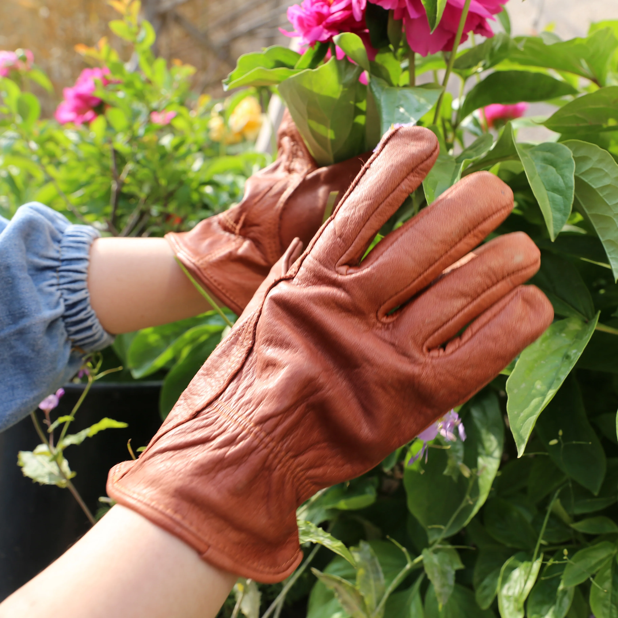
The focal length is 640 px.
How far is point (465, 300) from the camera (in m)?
0.315
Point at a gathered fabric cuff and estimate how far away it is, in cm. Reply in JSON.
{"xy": [78, 290], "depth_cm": 42.7}
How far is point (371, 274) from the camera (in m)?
0.316
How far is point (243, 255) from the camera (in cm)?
44.2
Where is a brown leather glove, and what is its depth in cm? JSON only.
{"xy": [339, 362], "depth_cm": 32.3}
